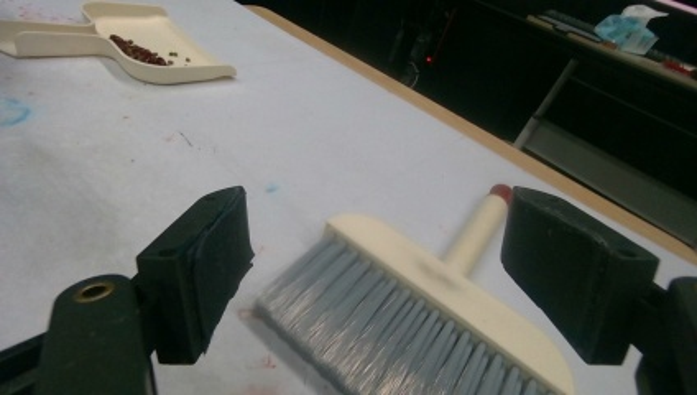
Which is further into the scene, the spot at pixel (554, 178) or the spot at pixel (132, 287)? -> The spot at pixel (554, 178)
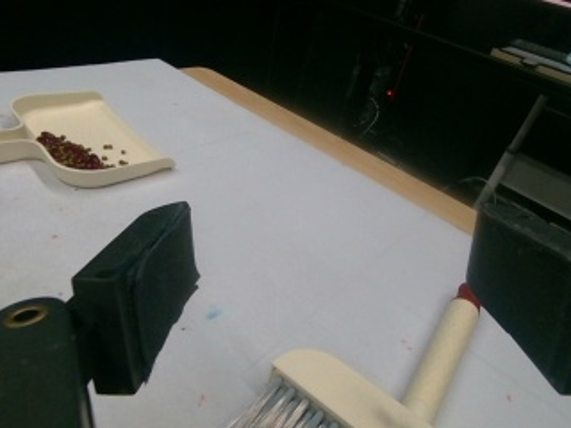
Which is further into the scene, the spot at pixel (452, 223) or the spot at pixel (184, 184)? -> The spot at pixel (452, 223)
